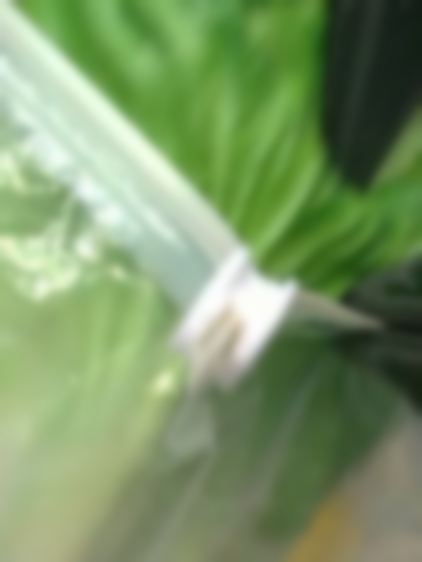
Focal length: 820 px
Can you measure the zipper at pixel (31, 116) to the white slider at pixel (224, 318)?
roughly 3.9cm
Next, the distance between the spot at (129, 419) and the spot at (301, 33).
roughly 6.5cm
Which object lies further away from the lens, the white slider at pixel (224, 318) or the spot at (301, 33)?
the spot at (301, 33)
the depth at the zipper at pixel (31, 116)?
roughly 11.5cm
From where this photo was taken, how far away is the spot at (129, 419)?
roughly 11.5cm
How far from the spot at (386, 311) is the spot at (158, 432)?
roughly 3.6cm
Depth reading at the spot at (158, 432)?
roughly 11.5cm
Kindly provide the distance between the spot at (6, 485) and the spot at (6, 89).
roughly 5.9cm
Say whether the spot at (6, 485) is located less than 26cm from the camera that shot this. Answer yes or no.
yes
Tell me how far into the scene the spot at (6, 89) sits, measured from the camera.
roughly 11.6cm
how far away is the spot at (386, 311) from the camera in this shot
roughly 11.4cm
